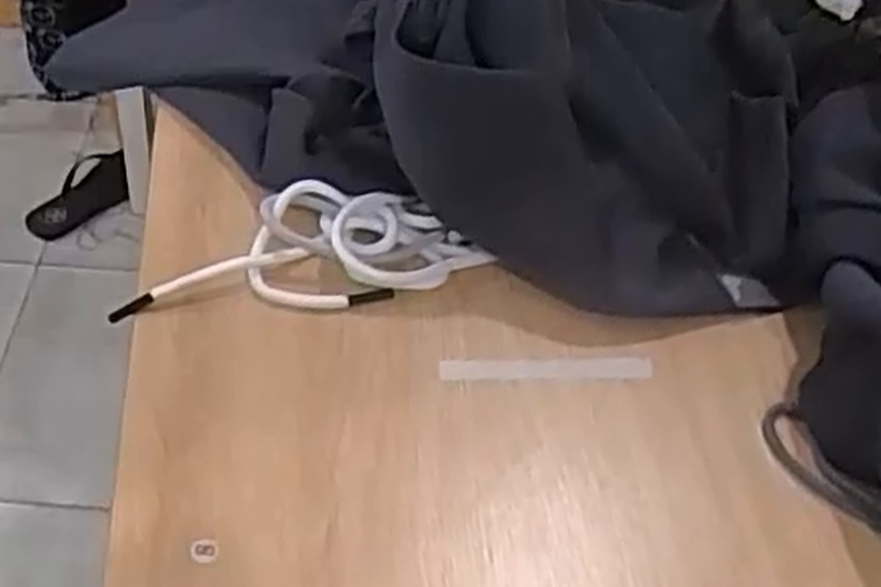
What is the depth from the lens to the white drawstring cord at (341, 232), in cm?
52.6
